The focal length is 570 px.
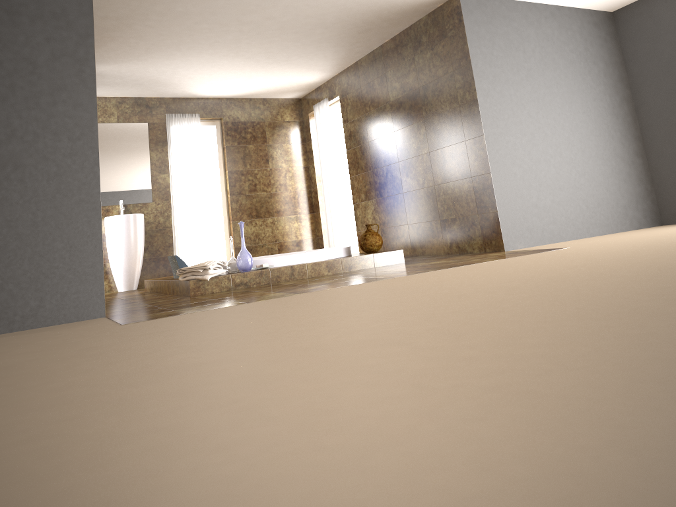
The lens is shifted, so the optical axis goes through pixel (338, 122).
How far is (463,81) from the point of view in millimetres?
5581

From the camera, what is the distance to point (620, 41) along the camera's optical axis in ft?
21.8

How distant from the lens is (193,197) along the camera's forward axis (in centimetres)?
771

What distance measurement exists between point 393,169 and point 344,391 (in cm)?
560

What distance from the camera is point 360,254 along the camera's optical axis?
5.46 m

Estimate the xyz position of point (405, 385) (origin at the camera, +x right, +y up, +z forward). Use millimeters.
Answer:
(128, -503, 1090)

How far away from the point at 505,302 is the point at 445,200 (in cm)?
385

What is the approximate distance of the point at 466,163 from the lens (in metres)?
5.55

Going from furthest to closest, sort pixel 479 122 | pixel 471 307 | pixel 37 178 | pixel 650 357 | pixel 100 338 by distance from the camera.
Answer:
pixel 479 122
pixel 37 178
pixel 100 338
pixel 471 307
pixel 650 357

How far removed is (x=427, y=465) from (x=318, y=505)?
0.15 m

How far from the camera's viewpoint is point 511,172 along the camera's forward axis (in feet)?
17.6

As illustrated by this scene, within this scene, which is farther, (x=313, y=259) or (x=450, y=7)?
(x=450, y=7)

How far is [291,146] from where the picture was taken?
28.3 ft

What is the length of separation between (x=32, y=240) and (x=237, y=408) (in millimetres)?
2886

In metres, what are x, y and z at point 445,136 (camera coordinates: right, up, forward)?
(1.10, -0.15, 5.82)

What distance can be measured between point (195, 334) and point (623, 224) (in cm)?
514

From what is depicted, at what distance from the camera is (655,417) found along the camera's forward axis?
0.77 metres

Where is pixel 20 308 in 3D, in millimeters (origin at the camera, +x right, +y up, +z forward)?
(-1853, -1086, 3326)

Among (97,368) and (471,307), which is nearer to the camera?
(97,368)

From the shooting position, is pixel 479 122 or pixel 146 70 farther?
pixel 146 70

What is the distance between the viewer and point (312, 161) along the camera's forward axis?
855cm

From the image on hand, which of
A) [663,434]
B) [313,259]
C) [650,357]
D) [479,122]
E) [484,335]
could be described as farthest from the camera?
[479,122]

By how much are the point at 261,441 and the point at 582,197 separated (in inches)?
217
